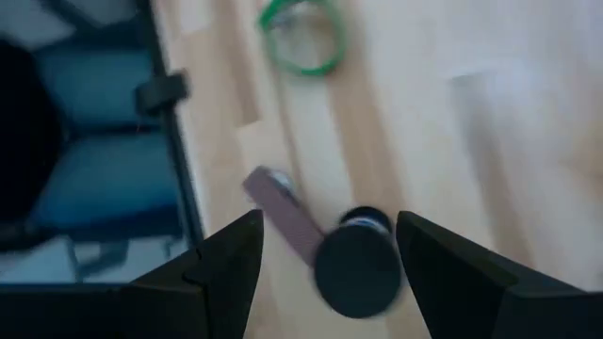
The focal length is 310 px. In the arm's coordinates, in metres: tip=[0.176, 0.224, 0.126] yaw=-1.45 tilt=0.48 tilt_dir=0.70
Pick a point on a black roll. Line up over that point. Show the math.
Black roll: pixel (358, 268)
Going straight down, the gripper lands at: (363, 199)
Offset right in the picture ≈ 0.006 m
Offset up in the picture ≈ -0.027 m
Picture right, in the arm's axes = (cos(yaw), sin(yaw)) = (cos(-1.45), sin(-1.45)) = (0.121, -0.993)
Picture up, in the arm's axes = (-sin(yaw), cos(yaw)) = (0.993, 0.121)
Move = offset right × picture right + offset up × picture up = 0.006 × (0.121, -0.993) + (-0.027) × (0.993, 0.121) = (-0.026, -0.009) m
Target = tip + move = (0.176, 0.224) + (-0.026, -0.009) = (0.150, 0.215) m
Distance to move = √((-0.026)² + (-0.009)²) = 0.028 m
Lined up already (within 0.02 m)? 0.028 ≥ 0.02, so no
